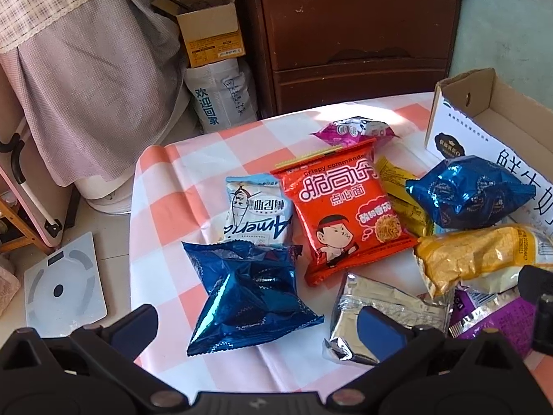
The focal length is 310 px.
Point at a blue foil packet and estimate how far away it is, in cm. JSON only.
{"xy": [253, 305], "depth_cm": 19.1}
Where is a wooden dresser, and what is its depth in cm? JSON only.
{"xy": [333, 30], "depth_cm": 47.6}
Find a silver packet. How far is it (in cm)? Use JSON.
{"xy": [359, 292], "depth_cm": 20.1}
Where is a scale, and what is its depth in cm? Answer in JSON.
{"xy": [64, 297], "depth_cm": 62.0}
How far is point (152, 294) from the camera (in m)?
0.258
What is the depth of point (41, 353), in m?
0.066
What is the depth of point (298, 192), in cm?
24.2
